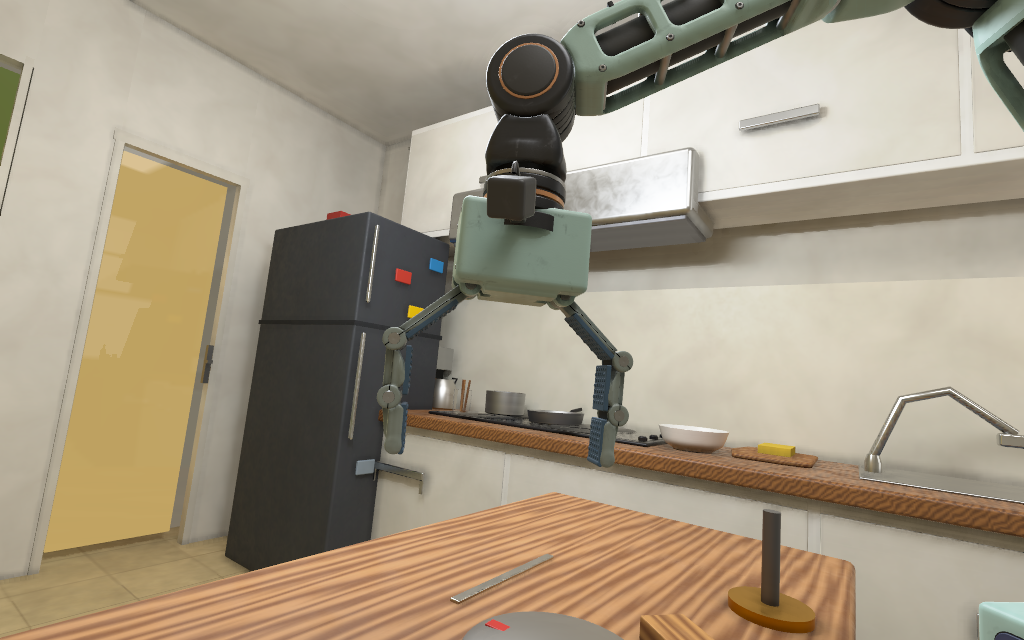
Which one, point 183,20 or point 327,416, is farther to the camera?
point 183,20

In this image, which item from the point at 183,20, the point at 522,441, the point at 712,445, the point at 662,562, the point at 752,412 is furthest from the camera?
the point at 183,20

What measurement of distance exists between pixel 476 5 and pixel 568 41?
2550 millimetres

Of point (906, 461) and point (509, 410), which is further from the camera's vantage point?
point (509, 410)

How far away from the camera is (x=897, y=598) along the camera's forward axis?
1.314 metres

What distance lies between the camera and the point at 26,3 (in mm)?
2336

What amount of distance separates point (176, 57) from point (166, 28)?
0.504 ft

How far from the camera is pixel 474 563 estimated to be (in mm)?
781

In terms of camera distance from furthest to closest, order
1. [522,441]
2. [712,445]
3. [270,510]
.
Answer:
[270,510], [522,441], [712,445]

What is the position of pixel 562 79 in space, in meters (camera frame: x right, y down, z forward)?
(0.036, -0.173, 0.350)

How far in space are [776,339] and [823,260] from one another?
422mm

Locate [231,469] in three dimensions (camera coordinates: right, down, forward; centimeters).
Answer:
(-178.8, 95.3, 310.5)

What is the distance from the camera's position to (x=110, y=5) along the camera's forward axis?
102.35 inches

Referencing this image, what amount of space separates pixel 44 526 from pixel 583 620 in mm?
3054

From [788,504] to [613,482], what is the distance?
568 millimetres

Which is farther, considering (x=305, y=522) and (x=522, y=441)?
(x=305, y=522)

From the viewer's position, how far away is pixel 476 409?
301.1 centimetres

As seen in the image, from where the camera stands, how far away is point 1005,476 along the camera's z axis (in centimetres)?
166.9

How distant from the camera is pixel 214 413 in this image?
3022mm

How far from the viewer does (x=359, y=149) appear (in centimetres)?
390.6

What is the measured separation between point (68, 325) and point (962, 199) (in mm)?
4013

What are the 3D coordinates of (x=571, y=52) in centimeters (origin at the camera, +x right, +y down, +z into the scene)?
(4.4, -19.6, 35.7)

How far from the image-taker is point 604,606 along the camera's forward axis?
0.668 meters
